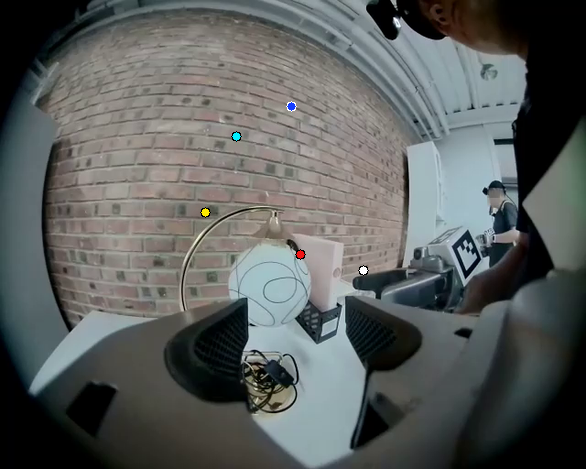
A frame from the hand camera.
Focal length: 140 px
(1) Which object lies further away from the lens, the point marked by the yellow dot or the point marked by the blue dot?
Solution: Ranking the point marked by the yellow dot and the point marked by the blue dot by depth, the farther comes out as the point marked by the blue dot.
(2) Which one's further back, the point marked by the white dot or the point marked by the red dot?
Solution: Measured from the camera, the farther of the point marked by the white dot and the point marked by the red dot is the point marked by the white dot.
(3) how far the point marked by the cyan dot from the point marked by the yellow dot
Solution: The point marked by the yellow dot lies at a distance from the point marked by the cyan dot of about 0.300 metres.
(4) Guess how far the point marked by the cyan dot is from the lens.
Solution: The point marked by the cyan dot appears at a camera distance of 0.422 metres.
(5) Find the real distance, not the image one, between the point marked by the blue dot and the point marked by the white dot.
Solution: From the point marked by the blue dot to the point marked by the white dot it is 1.024 metres.
